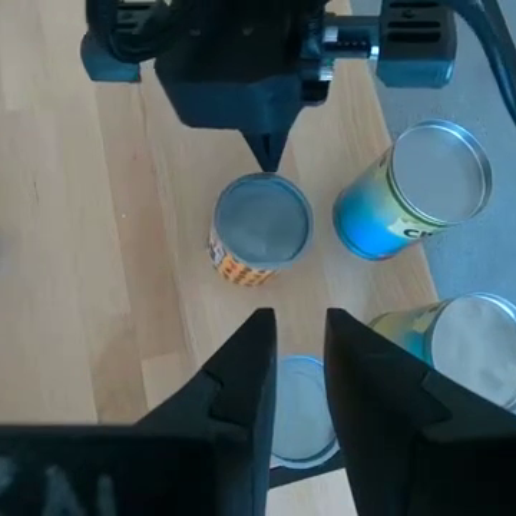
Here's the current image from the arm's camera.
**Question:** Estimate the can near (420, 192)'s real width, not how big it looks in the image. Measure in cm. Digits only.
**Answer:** 6

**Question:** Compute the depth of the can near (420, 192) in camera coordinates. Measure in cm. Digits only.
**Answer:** 28

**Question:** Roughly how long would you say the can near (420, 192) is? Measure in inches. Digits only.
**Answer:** 4

